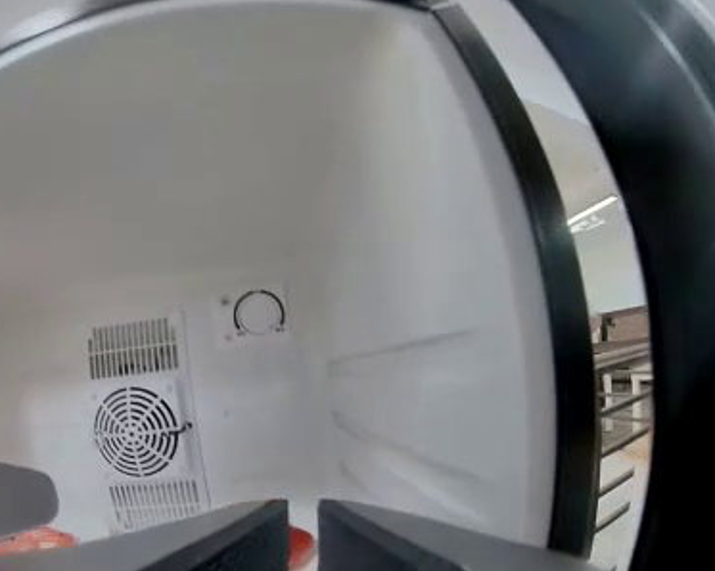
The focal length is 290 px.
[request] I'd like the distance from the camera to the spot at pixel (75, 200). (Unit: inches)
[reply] 4.1 in
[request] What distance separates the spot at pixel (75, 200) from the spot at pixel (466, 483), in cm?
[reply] 20.0 cm
